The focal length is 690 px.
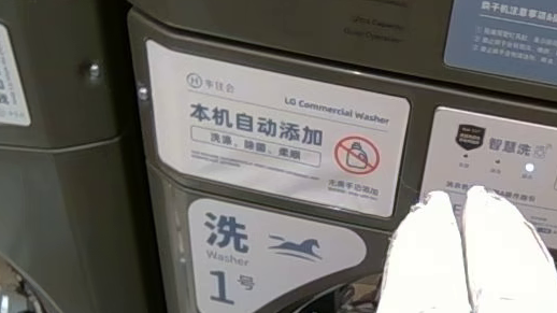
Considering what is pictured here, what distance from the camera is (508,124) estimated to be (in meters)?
0.46

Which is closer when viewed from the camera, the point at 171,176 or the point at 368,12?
the point at 368,12

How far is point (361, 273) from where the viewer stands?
57.3 centimetres

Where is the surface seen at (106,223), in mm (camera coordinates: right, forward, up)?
(-152, 673, -62)

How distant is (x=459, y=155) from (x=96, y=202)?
1.099ft

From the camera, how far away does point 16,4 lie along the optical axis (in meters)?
0.54

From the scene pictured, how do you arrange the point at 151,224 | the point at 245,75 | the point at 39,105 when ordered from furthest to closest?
the point at 151,224 → the point at 39,105 → the point at 245,75

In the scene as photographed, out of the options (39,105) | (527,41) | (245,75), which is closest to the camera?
(527,41)

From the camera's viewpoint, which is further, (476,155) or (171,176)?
(171,176)

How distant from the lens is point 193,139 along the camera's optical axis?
549 millimetres

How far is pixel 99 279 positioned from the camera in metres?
0.71

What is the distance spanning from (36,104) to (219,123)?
15.5 cm

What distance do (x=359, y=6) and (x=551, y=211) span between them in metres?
0.20

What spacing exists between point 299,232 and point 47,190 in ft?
0.74

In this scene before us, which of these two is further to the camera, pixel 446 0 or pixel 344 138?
pixel 344 138

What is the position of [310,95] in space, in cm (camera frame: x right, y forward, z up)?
(2.4, 49.4, 4.1)

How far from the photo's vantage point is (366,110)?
48.6cm

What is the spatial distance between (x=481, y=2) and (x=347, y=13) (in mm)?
83

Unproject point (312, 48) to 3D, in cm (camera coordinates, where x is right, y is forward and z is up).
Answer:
(2.4, 47.3, 6.9)

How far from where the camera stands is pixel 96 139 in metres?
0.62

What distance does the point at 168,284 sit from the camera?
68.0cm

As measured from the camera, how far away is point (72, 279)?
0.70 m

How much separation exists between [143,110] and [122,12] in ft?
0.24
